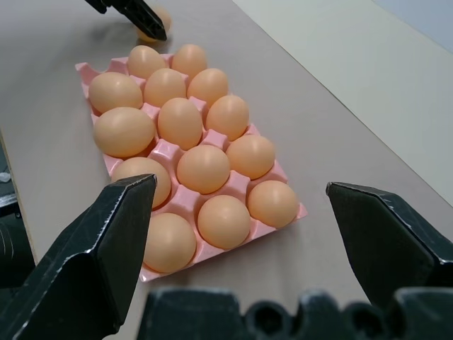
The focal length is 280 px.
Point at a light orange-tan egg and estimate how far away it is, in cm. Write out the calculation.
Position in the image: (203, 166)
Edge pixels: (181, 157), (226, 180)
Apparent size = √((226 - 181)² + (180 - 157)²) = 51 px
Real size ≈ 4.1 cm
Depth = focal length × real size / apparent size = 280 × 4.1 / 51 = 22.5 cm
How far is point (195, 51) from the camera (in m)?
0.311
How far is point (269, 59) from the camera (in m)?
0.418
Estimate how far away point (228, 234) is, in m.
0.196
